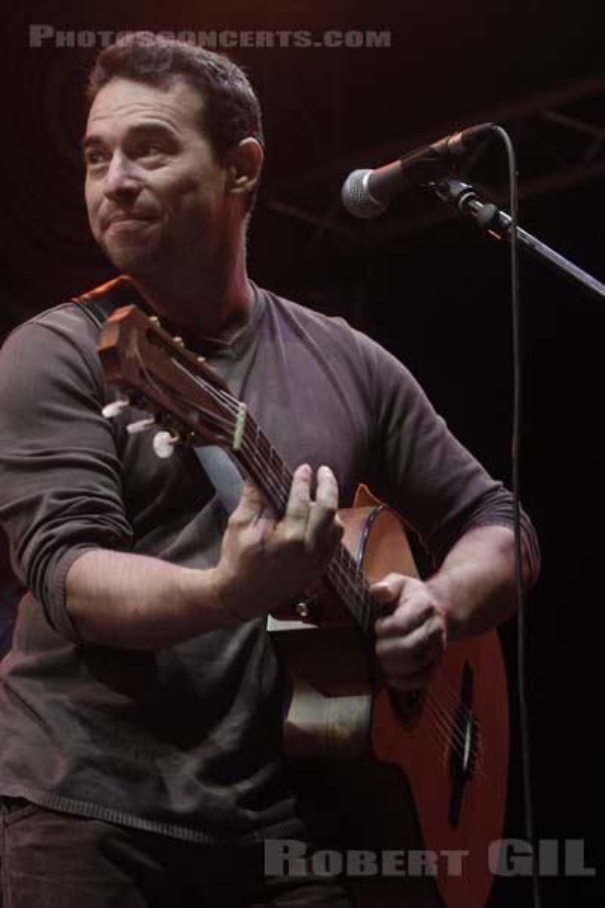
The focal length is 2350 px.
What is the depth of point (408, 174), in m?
4.703
